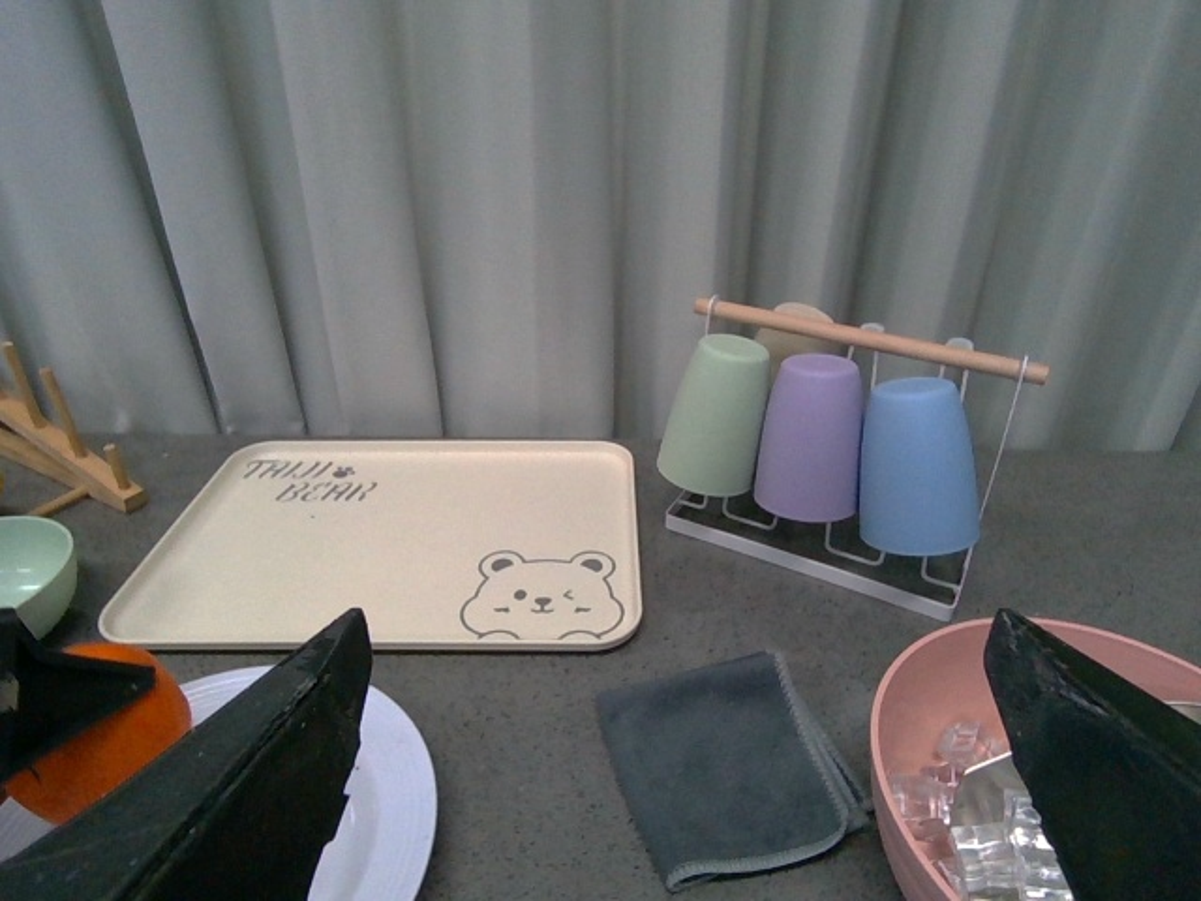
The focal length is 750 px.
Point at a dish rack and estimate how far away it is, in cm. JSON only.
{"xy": [828, 552], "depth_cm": 59.2}
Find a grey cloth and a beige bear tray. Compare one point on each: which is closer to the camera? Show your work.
Grey cloth: pixel (736, 783), depth ≈ 40.9 cm
Beige bear tray: pixel (470, 545), depth ≈ 61.5 cm
Compare the depths: 40.9 < 61.5
Closer to the camera: grey cloth
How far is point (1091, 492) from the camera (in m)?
0.687
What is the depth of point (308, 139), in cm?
61.5
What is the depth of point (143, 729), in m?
0.309
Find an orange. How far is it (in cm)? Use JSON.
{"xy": [85, 768], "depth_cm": 29.3}
